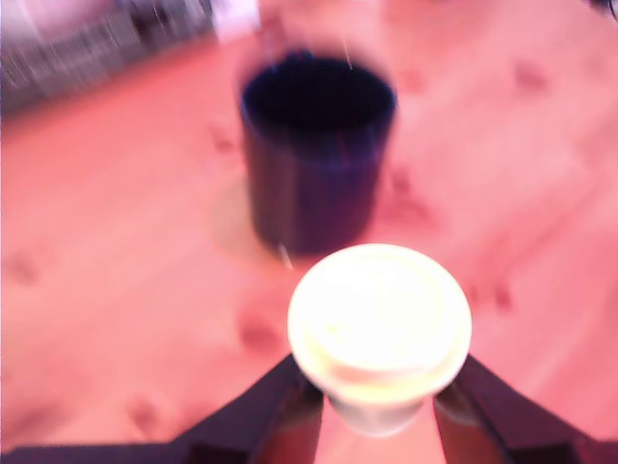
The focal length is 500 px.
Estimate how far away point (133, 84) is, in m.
0.378
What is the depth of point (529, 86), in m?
0.436
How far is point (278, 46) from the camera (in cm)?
42.5
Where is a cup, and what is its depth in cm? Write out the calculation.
Position in the image: (379, 317)
Endpoints: (318, 388), (440, 265)
Apparent size = √((440 − 318)² + (388 − 265)²) = 173 px
True size ≈ 3.4 cm
Depth = focal length × true size ÷ apparent size = 500 × 3.4 ÷ 173 = 9.8 cm
